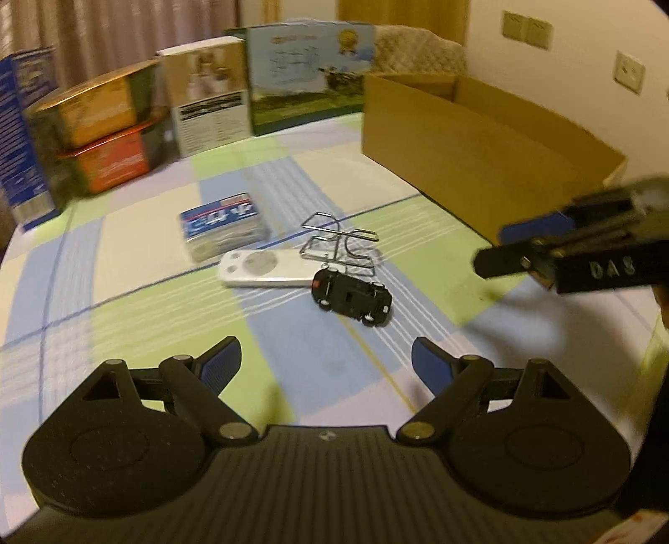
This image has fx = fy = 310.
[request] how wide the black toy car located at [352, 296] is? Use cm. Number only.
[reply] 3.1
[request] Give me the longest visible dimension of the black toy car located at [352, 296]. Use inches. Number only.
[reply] 2.6
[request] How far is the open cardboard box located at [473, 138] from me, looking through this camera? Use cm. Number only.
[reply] 27.2
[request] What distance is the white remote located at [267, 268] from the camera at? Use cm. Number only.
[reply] 27.1
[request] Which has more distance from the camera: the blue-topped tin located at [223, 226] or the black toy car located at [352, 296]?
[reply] blue-topped tin
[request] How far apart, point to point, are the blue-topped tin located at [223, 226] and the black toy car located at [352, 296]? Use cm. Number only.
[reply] 13.9
